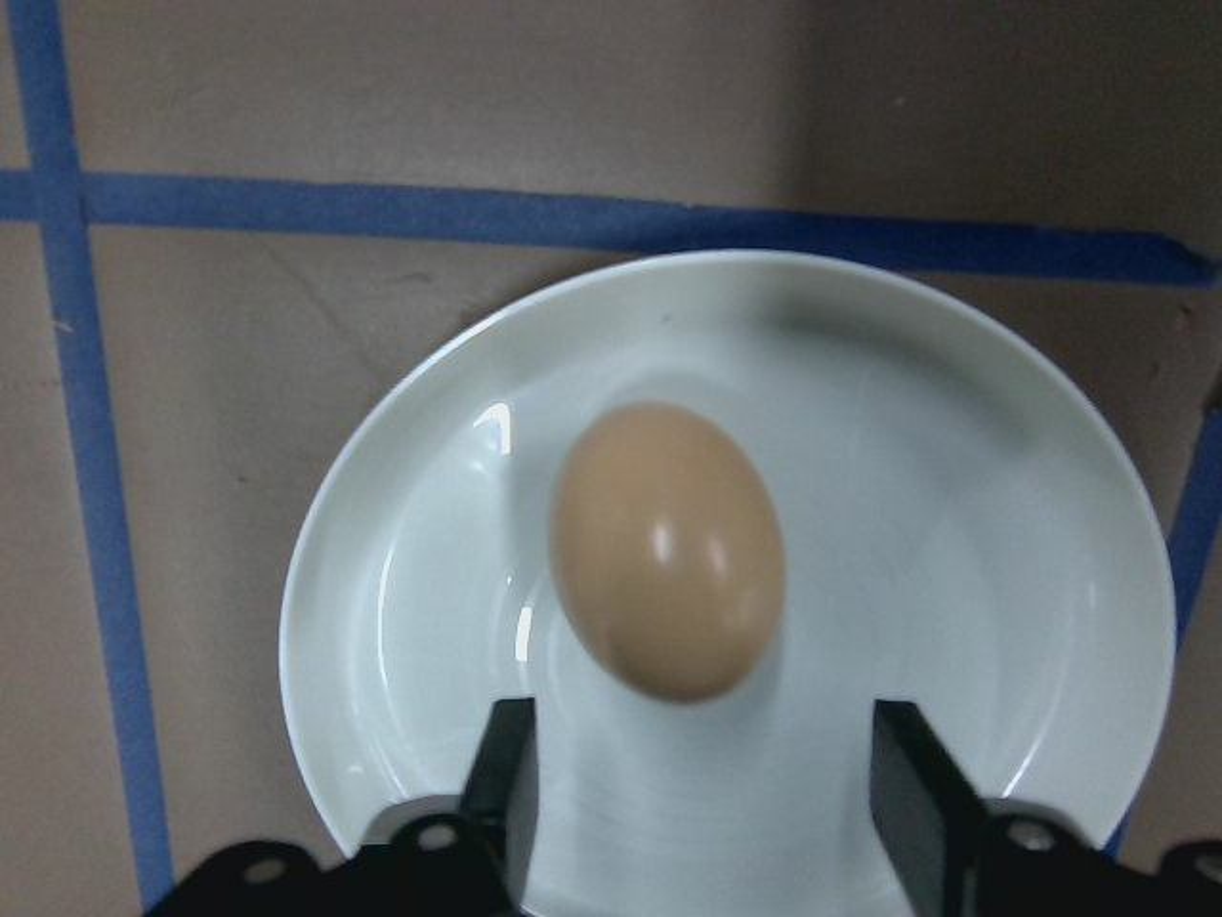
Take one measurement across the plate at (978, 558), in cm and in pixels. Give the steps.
Actual size ≈ 17.4 cm
Edges: (287, 584), (1169, 584)
Apparent size = 1169 - 287 = 882 px
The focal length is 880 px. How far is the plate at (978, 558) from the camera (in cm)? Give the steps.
Distance = focal length · actual size / apparent size = 880 · 17.4 / 882 = 17.4 cm
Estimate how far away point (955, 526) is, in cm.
18.4
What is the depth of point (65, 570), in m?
0.199
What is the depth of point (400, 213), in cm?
17.2
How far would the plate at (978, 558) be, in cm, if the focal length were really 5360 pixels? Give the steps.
Distance = focal length · actual size / apparent size = 5360 · 17.4 / 882 = 105.7 cm
